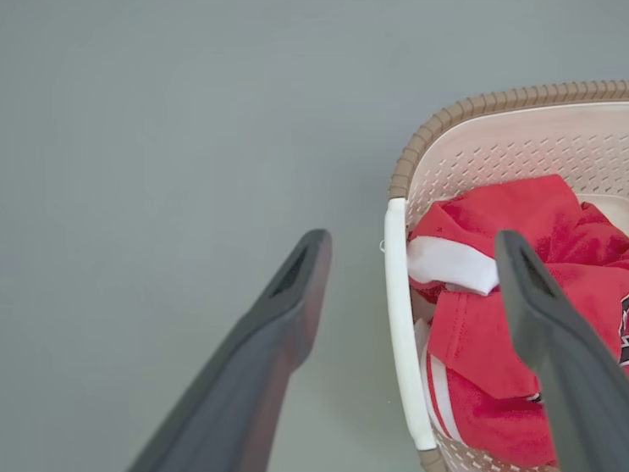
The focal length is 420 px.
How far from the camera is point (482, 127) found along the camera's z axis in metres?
0.225

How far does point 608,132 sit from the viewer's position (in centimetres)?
23.7

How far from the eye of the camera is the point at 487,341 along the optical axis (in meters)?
0.196

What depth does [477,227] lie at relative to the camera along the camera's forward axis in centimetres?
23.7

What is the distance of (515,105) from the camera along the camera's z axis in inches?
8.56

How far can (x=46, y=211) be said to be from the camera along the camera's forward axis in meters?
0.362

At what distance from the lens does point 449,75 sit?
359mm

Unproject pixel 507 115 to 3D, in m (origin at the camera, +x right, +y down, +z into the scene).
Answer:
(0.110, -0.070, 0.220)

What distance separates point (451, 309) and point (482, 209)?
3.07 inches

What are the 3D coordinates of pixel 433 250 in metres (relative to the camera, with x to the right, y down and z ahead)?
(0.062, 0.008, 0.210)

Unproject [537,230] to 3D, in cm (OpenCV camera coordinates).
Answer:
(14.0, -0.3, 24.0)

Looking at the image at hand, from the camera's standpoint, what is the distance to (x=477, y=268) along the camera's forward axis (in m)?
0.199

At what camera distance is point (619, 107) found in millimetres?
216
